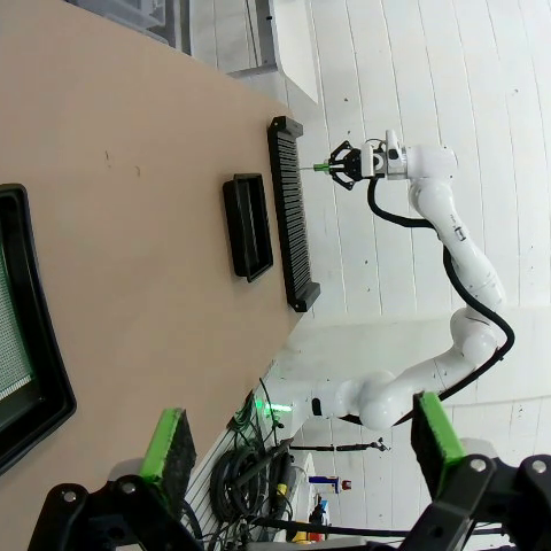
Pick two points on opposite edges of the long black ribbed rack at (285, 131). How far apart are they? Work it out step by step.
Real size ≈ 48.0 cm
Edges: (283, 116), (304, 311)
Size in pixels = √((304 − 283)² + (311 − 116)²) = 196 px
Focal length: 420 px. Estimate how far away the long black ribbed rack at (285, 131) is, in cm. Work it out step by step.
Depth = focal length × real size ÷ size in pixels = 420 × 48.0 ÷ 196 = 102.9 cm
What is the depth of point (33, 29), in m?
0.267
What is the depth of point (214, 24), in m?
2.078
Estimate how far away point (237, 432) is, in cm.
99.5
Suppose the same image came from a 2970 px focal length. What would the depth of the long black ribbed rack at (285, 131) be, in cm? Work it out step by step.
Depth = focal length × real size ÷ size in pixels = 2970 × 48.0 ÷ 196 = 727.3 cm
